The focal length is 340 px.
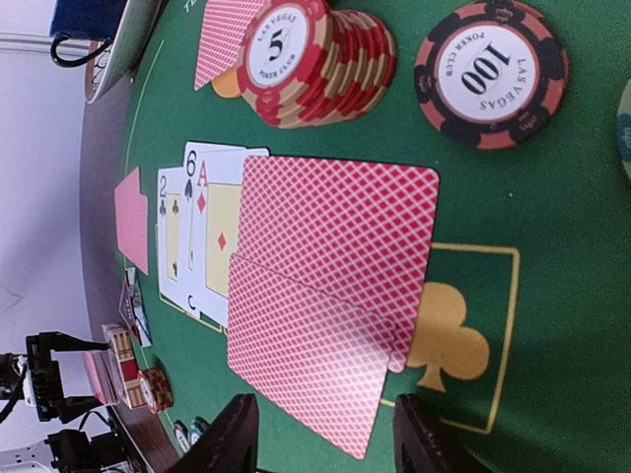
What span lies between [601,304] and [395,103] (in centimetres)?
7.9

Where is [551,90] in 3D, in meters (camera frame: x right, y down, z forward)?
(0.052, -0.033, 0.058)

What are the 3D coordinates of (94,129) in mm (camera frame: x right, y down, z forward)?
(-347, -160, 415)

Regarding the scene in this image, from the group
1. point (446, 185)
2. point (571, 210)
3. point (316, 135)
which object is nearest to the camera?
point (571, 210)

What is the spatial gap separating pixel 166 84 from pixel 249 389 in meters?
0.206

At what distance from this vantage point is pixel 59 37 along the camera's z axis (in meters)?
0.218

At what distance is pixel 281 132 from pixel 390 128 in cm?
4.9

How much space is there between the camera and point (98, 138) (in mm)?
389

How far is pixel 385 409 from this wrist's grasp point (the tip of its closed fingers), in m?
0.023

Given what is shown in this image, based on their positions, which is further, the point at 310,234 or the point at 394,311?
the point at 310,234

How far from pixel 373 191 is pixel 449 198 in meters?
0.024

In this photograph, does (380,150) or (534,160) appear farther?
(380,150)

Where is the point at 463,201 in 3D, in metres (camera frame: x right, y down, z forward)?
(0.038, -0.009, 0.082)

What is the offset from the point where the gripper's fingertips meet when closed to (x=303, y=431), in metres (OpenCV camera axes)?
(-0.009, 0.033, 0.038)

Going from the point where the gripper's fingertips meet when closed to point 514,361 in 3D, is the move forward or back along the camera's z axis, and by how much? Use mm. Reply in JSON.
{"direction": "back", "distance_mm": 18}

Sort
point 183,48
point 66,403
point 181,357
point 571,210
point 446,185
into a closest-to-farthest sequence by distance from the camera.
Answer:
1. point 571,210
2. point 446,185
3. point 183,48
4. point 181,357
5. point 66,403

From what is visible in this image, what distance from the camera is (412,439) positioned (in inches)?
3.04

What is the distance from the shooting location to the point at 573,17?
5.5 cm

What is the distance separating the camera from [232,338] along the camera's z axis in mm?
159

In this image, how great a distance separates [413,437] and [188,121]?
0.189 m

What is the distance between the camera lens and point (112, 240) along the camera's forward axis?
12.93 inches

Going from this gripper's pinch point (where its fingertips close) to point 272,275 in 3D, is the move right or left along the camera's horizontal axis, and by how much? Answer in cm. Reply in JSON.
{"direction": "left", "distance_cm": 2.1}

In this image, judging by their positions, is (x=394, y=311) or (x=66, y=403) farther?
(x=66, y=403)

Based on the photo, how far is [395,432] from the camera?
0.091 meters

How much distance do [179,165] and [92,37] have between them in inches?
8.76

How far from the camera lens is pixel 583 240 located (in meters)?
0.062

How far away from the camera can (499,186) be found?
0.075m
